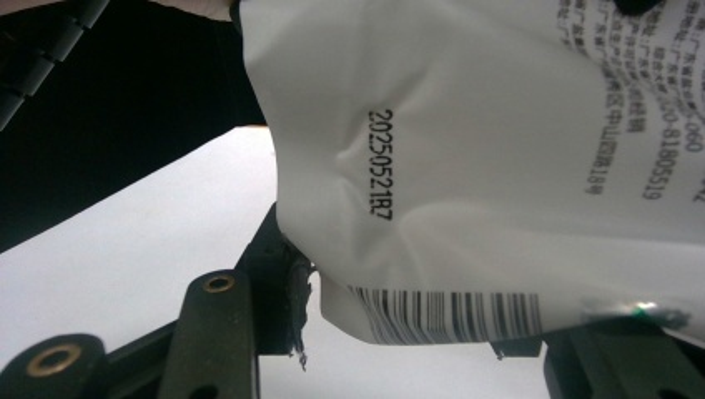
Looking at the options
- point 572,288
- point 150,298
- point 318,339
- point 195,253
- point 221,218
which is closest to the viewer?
point 572,288

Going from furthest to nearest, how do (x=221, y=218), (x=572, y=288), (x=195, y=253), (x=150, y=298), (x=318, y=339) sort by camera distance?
(x=221, y=218), (x=195, y=253), (x=150, y=298), (x=318, y=339), (x=572, y=288)

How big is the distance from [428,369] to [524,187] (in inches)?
6.24

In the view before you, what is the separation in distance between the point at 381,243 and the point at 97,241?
35.6 centimetres

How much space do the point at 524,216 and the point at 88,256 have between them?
0.36 m

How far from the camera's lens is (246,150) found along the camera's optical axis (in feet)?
1.62

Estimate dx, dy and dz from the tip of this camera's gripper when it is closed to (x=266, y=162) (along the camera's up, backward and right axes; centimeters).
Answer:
(5.3, -34.1, -11.6)

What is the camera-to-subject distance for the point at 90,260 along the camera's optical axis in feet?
1.02

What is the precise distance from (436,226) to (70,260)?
36.0 centimetres

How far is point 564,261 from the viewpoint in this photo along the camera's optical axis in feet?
0.21

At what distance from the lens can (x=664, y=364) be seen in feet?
0.18

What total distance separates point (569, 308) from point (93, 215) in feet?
1.45

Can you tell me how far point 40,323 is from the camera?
9.85 inches

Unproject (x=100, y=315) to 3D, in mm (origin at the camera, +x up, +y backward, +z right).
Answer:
(-82, -252, -177)

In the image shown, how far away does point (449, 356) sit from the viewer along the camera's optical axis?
0.648ft

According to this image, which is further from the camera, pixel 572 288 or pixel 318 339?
pixel 318 339

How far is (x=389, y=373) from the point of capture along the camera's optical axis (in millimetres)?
193

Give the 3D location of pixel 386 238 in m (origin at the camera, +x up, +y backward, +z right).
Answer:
(-0.008, -0.072, 0.007)

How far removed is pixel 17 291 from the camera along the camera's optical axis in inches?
11.14

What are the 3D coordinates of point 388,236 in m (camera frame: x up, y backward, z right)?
(-0.008, -0.072, 0.007)

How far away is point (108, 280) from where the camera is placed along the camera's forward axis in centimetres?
28.4

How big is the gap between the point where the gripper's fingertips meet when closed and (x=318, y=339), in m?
0.13

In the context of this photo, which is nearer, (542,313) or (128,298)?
(542,313)

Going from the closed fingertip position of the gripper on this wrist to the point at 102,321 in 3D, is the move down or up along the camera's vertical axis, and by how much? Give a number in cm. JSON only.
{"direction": "down", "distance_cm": 7.8}

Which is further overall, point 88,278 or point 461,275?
point 88,278

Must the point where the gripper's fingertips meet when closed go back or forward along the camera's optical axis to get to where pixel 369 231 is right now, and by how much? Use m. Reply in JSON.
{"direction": "back", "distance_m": 0.040}

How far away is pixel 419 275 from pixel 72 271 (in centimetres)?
33.7
